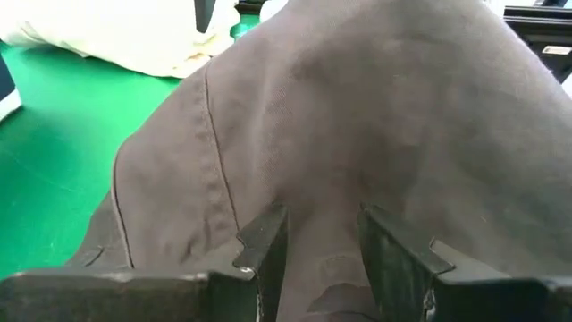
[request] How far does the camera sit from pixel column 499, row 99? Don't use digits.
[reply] eleven centimetres
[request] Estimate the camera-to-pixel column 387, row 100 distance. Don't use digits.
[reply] twelve centimetres
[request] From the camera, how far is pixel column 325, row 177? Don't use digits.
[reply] thirteen centimetres
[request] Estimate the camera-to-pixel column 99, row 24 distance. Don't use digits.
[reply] thirty-five centimetres
